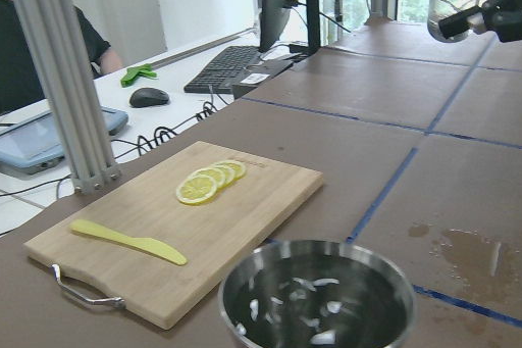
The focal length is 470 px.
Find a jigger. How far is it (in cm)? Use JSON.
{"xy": [318, 313], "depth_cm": 17.9}
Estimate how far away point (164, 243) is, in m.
0.55
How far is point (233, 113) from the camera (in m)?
0.94
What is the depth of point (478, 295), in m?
0.49
